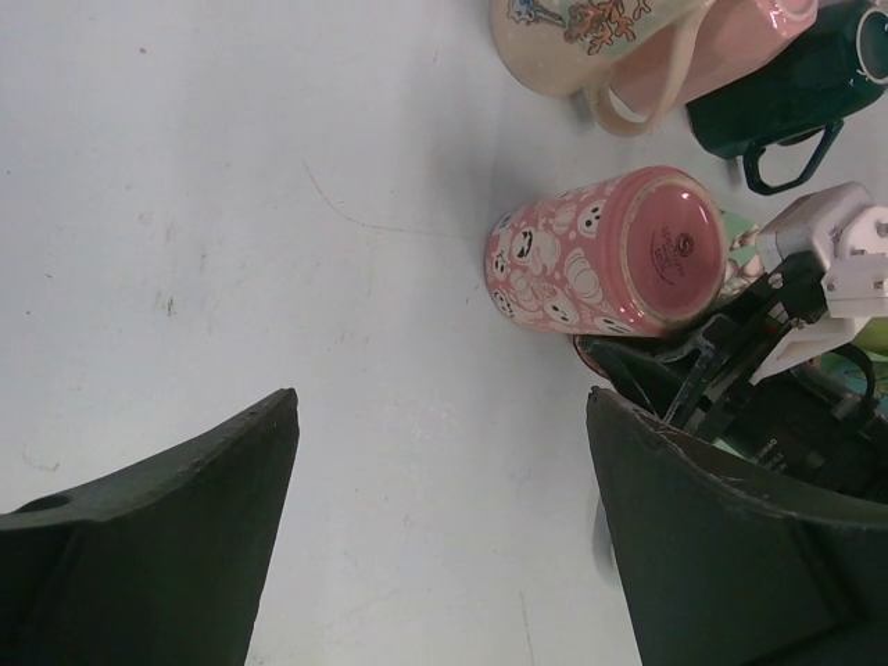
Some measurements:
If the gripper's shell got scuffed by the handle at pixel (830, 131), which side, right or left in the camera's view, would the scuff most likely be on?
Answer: right
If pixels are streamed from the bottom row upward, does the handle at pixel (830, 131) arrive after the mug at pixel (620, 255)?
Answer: yes
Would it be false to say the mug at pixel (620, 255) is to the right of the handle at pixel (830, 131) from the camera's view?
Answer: yes
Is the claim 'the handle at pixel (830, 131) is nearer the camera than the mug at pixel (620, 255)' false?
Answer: yes
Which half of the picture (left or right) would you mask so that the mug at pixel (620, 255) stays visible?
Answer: left
